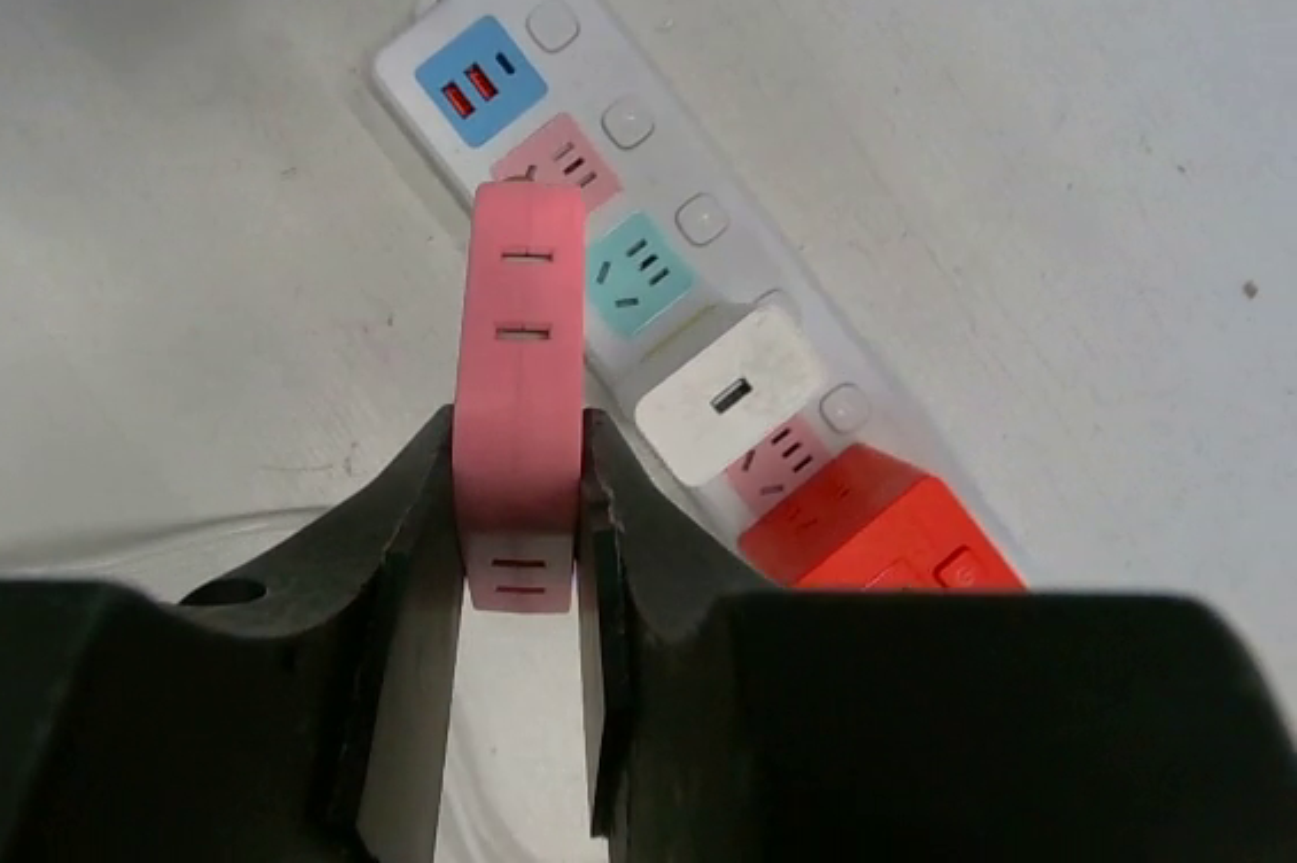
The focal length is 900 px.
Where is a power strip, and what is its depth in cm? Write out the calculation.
Location: (513, 81)
Opposite edges: (588, 352), (766, 214)
Size in pixels = √((766 − 588)² + (352 − 214)²) = 225 px
Physical size ≈ 7.8 cm
Distance = focal length × physical size ÷ size in pixels = 900 × 7.8 ÷ 225 = 31.2 cm
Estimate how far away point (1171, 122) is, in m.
0.348
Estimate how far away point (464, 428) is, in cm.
11.6
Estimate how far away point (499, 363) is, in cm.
11.8
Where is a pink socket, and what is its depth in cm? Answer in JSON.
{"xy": [519, 382], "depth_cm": 11.7}
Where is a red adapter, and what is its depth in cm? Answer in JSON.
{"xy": [875, 524], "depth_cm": 25.9}
